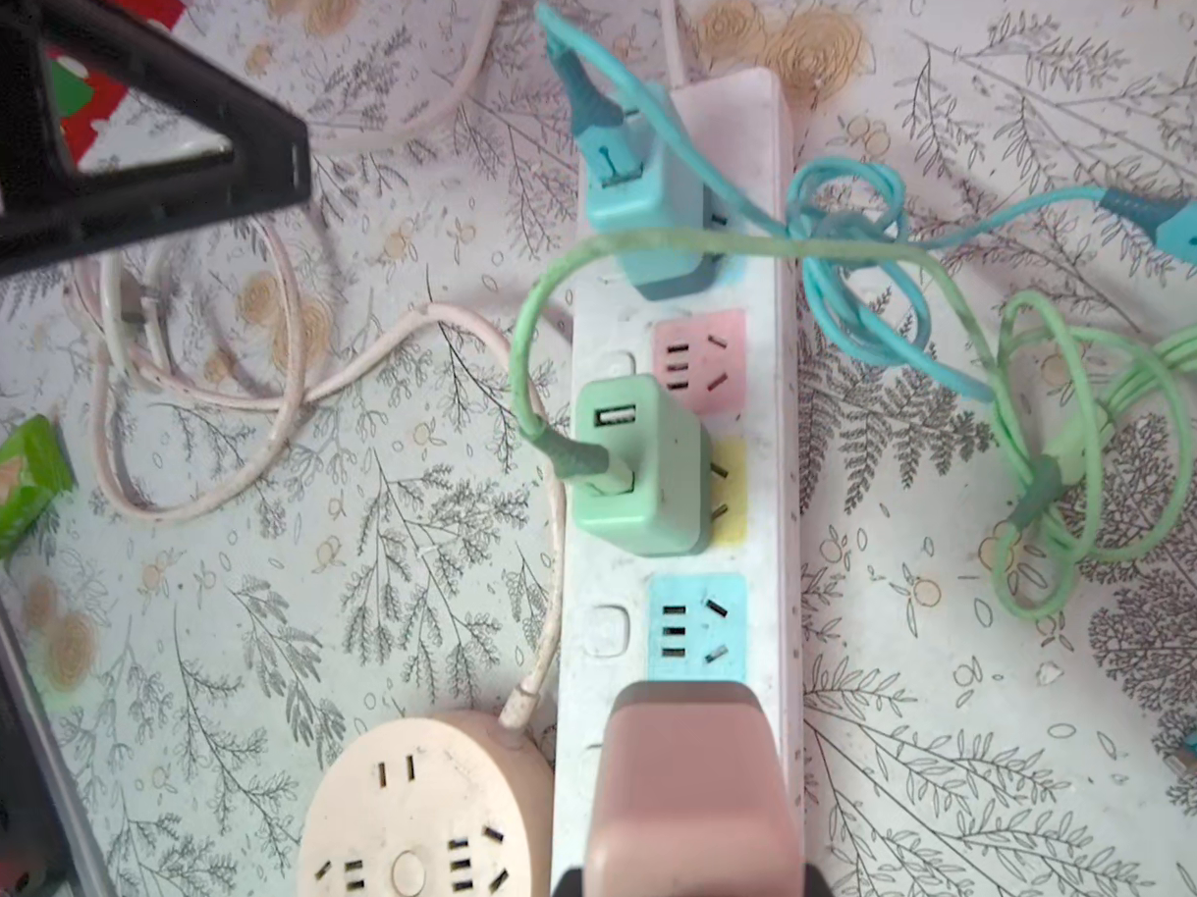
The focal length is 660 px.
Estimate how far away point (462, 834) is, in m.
0.226
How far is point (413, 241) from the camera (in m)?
0.316
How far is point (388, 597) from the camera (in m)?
0.288
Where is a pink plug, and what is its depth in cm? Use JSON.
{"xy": [695, 836], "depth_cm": 7.3}
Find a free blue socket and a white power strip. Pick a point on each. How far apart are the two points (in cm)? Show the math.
Free blue socket: pixel (695, 623), depth ≈ 21.0 cm
White power strip: pixel (766, 491), depth ≈ 20.9 cm
Gap in the image plane ≈ 4.5 cm
Depth gap = 21.0 - 20.9 = 0.1 cm
Distance = √(gap in the image plane² + depth gap²) = √(4.5² + 0.1²) = 4.5 cm
